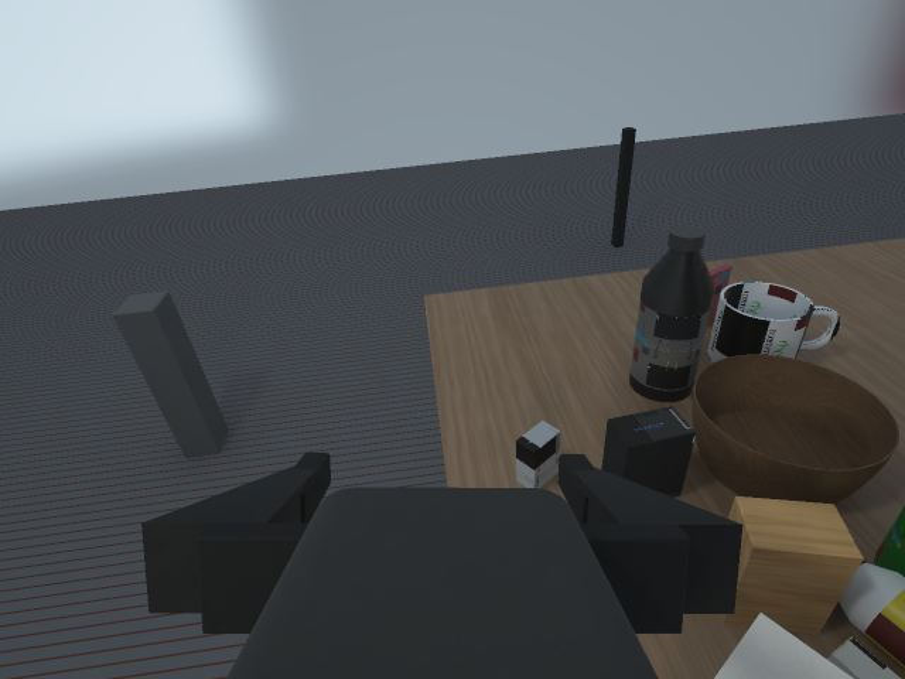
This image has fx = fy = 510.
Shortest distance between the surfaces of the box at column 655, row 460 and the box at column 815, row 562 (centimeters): 6.5
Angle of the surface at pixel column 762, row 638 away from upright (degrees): 90
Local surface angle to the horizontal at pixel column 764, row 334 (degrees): 90
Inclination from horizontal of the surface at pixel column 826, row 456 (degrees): 0
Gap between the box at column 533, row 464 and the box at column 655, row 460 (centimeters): 3.6
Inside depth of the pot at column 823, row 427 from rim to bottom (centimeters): 5.8
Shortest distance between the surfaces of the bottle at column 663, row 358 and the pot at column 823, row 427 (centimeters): 2.4
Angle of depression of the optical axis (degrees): 33
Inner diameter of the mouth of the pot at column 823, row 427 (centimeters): 14.0
